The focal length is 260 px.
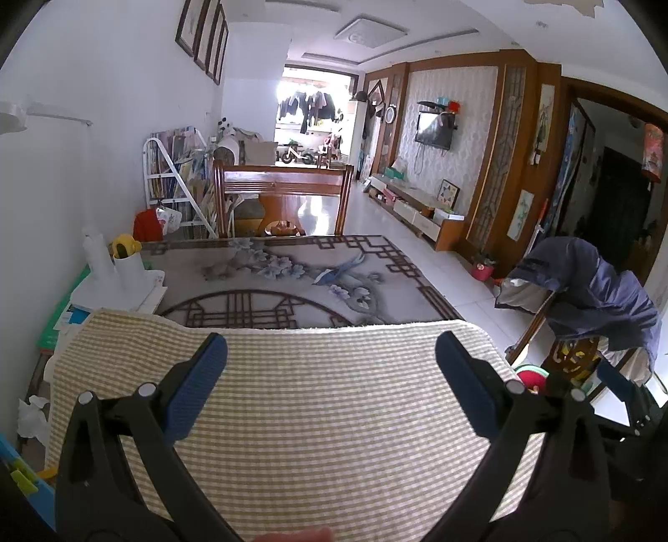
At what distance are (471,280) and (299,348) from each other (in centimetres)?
229.6

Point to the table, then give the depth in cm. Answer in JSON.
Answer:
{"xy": [292, 275], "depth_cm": 57.7}

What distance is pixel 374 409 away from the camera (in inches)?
12.34

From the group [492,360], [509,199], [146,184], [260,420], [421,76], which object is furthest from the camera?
[421,76]

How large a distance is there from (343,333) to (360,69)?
17.863 ft

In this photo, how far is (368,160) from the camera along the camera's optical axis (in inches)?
181.91

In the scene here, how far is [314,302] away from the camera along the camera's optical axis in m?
0.509

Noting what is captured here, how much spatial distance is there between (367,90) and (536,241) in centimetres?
448.8

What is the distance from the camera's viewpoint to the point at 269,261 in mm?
615

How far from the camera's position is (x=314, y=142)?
16.791 ft

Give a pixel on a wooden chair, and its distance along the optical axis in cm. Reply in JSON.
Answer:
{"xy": [284, 191], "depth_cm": 73.3}

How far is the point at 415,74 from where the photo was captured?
306.9cm

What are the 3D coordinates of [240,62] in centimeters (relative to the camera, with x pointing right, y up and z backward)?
(-119.3, 259.2, -242.3)

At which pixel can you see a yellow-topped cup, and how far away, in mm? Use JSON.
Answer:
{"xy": [125, 261], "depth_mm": 358}

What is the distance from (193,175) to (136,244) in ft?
3.350

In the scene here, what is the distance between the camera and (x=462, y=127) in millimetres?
2486

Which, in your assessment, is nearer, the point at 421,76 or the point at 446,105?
the point at 446,105

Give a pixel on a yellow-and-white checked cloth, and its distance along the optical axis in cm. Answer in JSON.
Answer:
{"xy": [301, 421], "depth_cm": 28.5}

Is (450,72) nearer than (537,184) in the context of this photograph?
No

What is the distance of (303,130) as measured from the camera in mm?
4912

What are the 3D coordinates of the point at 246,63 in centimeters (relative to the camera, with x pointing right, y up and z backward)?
(-112.0, 260.0, -247.0)
